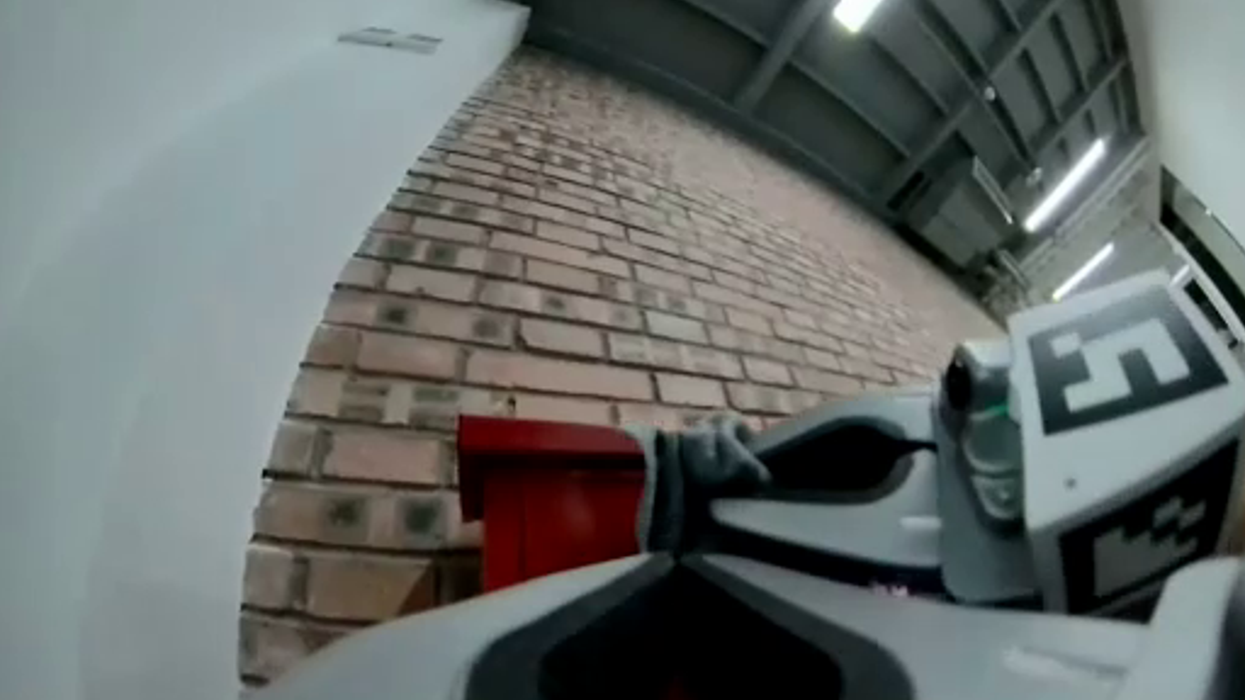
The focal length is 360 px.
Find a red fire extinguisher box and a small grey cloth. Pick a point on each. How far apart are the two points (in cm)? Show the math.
Red fire extinguisher box: pixel (555, 492), depth ≈ 16.3 cm
Small grey cloth: pixel (696, 465), depth ≈ 15.3 cm
Offset across the image ≈ 6.6 cm
Depth offset = 16.3 - 15.3 = 1.0 cm
Straight-line distance = √(offset across the image² + depth offset²) = √(6.6² + 1.0²) = 6.7 cm
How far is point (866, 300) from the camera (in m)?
1.141
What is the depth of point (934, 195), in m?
2.290
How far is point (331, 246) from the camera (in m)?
0.347
